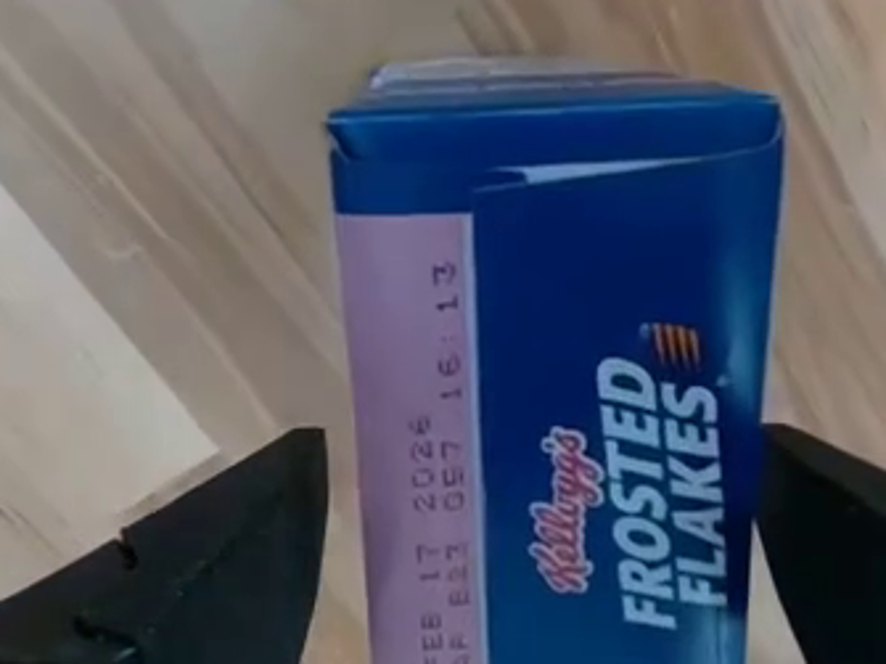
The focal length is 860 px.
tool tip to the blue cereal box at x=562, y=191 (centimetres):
4.0
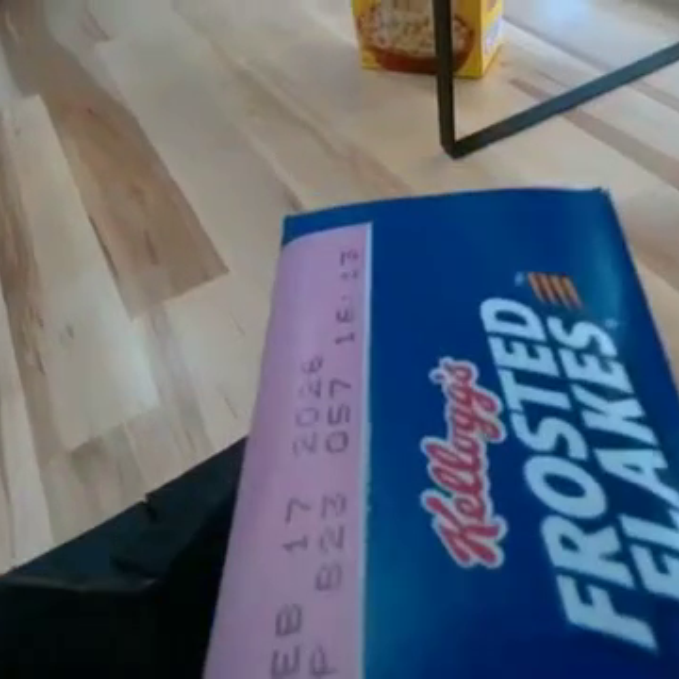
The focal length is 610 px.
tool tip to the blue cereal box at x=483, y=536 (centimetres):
5.9
